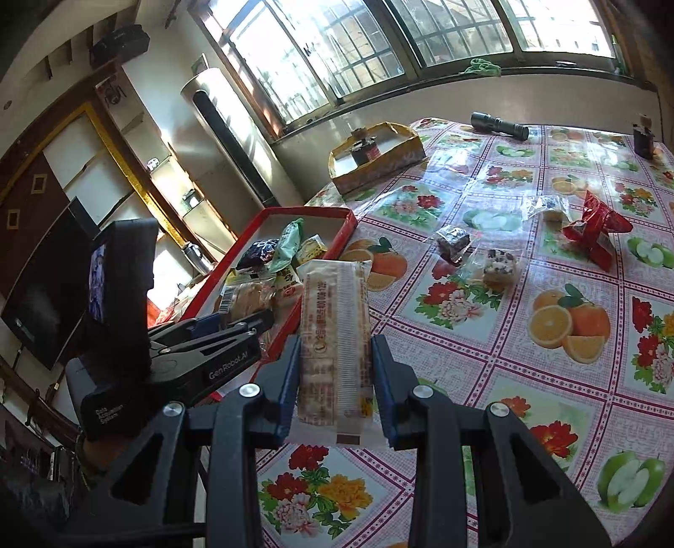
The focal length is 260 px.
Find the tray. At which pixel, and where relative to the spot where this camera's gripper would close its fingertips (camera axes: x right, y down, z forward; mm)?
[337,240], offset (3, -82, 187)

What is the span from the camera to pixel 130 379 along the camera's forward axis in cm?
9.0

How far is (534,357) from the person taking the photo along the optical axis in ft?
0.522

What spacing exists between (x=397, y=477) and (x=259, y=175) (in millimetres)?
2026

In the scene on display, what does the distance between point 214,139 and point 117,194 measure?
0.900 meters

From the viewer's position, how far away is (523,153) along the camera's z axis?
36.1 centimetres

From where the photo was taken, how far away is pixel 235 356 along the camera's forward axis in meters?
0.136

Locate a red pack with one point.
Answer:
(594, 232)

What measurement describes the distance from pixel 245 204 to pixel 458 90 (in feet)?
6.107

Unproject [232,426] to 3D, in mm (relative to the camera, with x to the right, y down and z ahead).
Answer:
(-28, 41, 59)

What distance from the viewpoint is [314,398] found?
100 millimetres

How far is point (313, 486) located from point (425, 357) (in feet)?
0.499

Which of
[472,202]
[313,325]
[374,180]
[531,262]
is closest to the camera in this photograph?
[313,325]

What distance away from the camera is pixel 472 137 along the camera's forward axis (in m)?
0.452

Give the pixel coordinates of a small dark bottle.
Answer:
(644, 138)

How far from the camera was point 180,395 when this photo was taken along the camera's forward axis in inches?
4.01

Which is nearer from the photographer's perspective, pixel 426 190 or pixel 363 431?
pixel 363 431

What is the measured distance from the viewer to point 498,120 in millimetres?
426

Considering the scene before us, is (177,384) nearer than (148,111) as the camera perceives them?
Yes

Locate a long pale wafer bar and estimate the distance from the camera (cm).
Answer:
[334,337], 11.3 cm

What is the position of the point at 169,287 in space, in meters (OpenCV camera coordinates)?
(-1.385, 0.078, 1.876)
